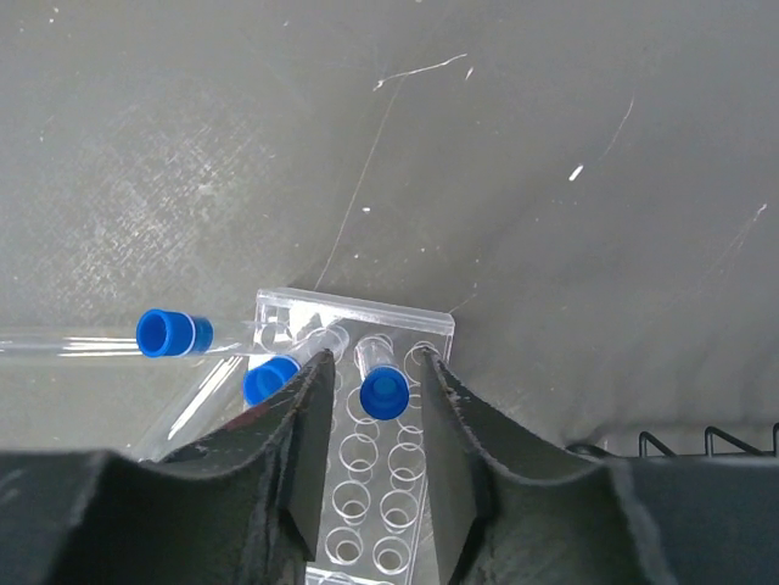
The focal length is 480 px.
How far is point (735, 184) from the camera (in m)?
0.194
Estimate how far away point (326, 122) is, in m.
0.206
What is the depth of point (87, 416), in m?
0.224
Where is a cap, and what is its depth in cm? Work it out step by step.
Position in the image: (385, 386)
Edge pixels: (384, 366), (384, 419)
Size in pixels = 419 - 366 = 53 px
Physical size ≈ 1.4 cm
Distance = focal length × physical size / size in pixels = 480 × 1.4 / 53 = 12.7 cm
